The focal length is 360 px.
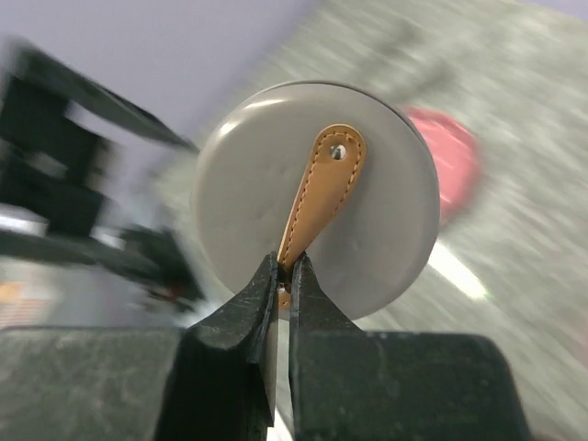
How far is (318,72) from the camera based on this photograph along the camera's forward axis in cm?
72.6

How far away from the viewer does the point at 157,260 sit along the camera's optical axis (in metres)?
0.647

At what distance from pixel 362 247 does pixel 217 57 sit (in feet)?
2.515

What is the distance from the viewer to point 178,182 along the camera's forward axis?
2.665ft

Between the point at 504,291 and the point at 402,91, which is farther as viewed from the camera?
the point at 402,91

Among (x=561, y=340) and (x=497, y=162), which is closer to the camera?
(x=561, y=340)

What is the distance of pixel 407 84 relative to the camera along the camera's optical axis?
616 millimetres

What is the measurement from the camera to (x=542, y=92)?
1.656 ft

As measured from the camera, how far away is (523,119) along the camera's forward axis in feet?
1.652

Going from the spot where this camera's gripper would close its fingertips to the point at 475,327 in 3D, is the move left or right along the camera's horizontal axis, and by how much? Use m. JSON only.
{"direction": "right", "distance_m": 0.221}

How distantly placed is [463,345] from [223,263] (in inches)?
5.43

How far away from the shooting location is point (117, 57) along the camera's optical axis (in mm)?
682

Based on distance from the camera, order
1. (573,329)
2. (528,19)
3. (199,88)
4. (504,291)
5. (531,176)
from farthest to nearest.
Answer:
(199,88) → (528,19) → (531,176) → (504,291) → (573,329)

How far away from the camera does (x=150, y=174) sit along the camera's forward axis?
2.885 ft

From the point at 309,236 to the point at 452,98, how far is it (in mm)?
526

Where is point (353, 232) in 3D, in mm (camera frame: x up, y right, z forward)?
(-6, 21, 144)

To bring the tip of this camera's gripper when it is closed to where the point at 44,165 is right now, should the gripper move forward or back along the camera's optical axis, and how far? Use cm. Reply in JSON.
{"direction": "forward", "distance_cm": 11.0}

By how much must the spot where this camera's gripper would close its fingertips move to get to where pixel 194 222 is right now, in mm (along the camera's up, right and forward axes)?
(17, -41, 8)

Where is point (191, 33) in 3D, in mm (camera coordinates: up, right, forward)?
(375, -222, 727)

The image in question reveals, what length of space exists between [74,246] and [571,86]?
2.011 feet

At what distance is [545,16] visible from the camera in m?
0.544

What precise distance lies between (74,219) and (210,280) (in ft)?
1.322

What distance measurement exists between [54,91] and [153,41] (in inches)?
21.34

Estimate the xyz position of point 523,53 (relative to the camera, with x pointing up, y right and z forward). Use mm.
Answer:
(248, 335, 538)

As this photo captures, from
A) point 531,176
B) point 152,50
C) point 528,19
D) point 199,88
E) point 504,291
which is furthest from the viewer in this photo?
point 199,88

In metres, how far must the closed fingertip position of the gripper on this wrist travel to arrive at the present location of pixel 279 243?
0.009
